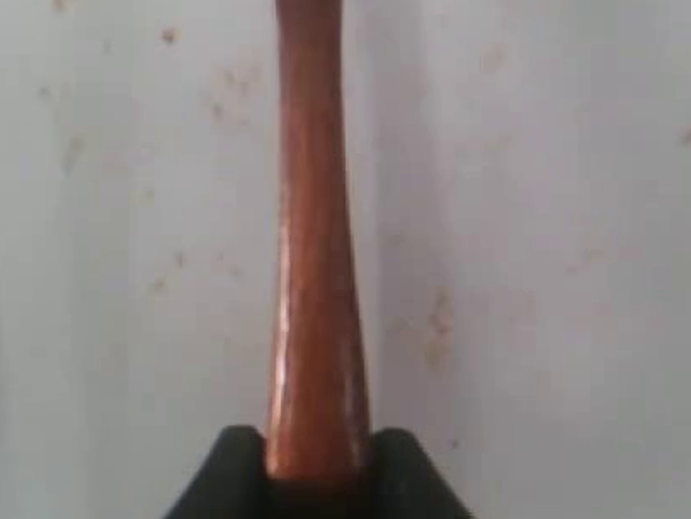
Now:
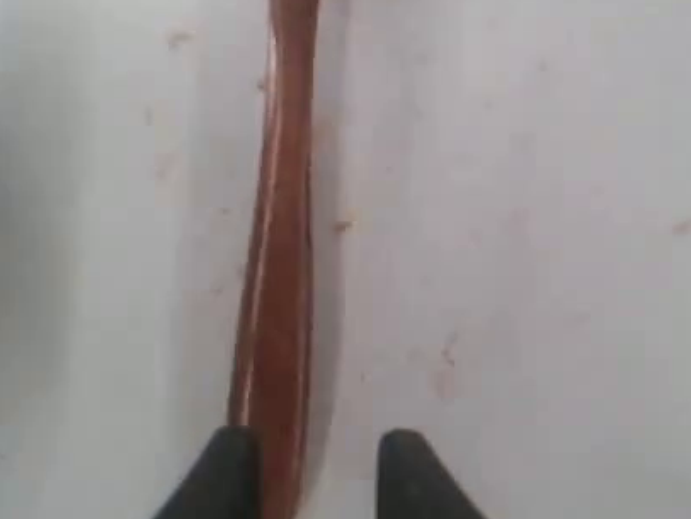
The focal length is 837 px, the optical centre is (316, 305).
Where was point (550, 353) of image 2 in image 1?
[557, 300]
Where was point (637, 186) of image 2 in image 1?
[637, 88]
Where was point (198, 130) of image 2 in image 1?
[106, 101]
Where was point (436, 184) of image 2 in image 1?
[395, 123]
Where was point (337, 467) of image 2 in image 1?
hidden
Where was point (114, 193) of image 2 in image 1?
[22, 189]
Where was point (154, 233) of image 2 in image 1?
[76, 230]
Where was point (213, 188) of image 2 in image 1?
[135, 166]
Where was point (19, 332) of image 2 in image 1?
out of view
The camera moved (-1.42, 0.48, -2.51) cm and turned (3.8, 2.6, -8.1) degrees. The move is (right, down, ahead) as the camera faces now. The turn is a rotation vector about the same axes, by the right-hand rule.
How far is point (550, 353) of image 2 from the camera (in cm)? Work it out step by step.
In image 1: (557, 300)
Lens distortion: small
Corrected for the turn = (557, 300) rotated by (-3.8, -2.6, 8.1) degrees = (512, 386)
Disparity in x = 512 - 550 = -38 px
Pixels from centre = 512 - 316 = 196 px
Depth = (focal length * move right - pixels from centre * move ahead) / disparity = (837 * (-1.42) - 196 * (-2.51)) / (-38) = (-1188.54 - (-491.96)) / (-38) = -696.58 / (-38) = 18.3 cm
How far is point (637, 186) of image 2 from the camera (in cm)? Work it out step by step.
In image 1: (637, 88)
Lens distortion: small
Corrected for the turn = (637, 88) rotated by (-3.8, -2.6, 8.1) degrees = (613, 192)
Disparity in x = 613 - 637 = -24 px
Pixels from centre = 613 - 316 = 297 px
Depth = (focal length * move right - pixels from centre * move ahead) / disparity = (837 * (-1.42) - 297 * (-2.51)) / (-24) = (-1188.54 - (-745.47)) / (-24) = -443.07 / (-24) = 18.5 cm
